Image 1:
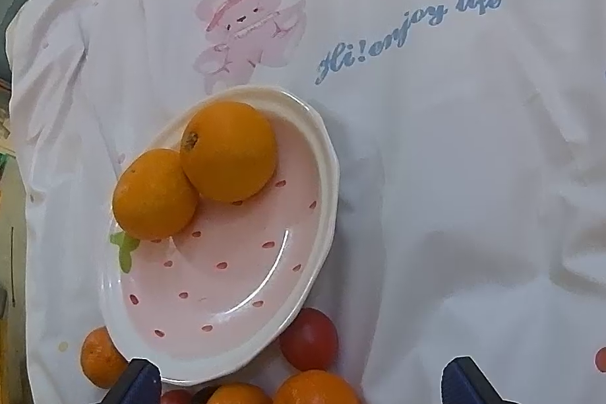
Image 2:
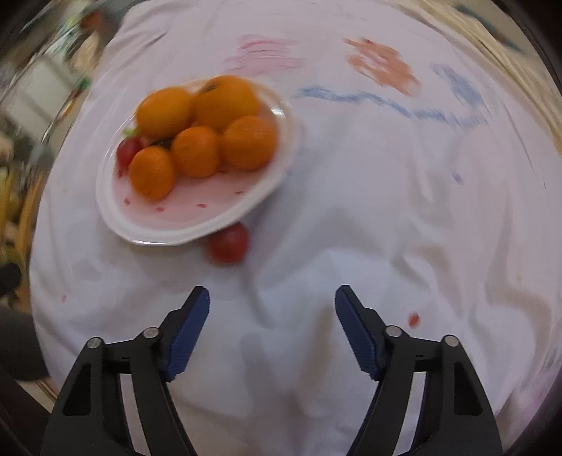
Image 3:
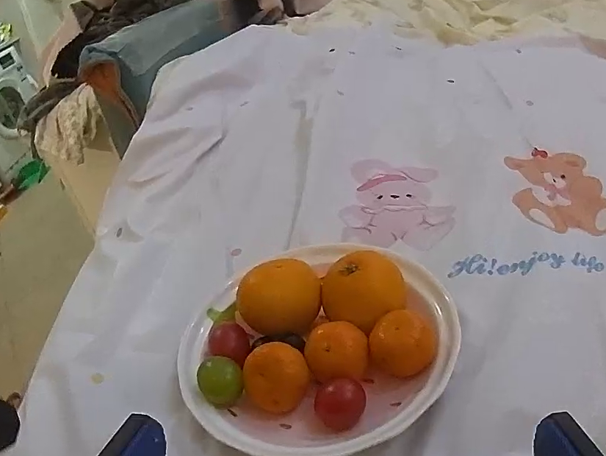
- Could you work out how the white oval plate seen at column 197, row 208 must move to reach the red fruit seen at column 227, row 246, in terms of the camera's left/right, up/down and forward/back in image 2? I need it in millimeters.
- Right: 31 mm, then down: 29 mm, then back: 26 mm
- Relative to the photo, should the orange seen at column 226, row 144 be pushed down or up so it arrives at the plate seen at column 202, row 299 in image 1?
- Down
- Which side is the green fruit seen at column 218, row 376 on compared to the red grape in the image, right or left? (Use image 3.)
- Left
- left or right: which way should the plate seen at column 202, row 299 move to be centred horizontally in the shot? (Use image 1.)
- Right
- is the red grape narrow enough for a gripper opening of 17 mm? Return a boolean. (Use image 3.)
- False
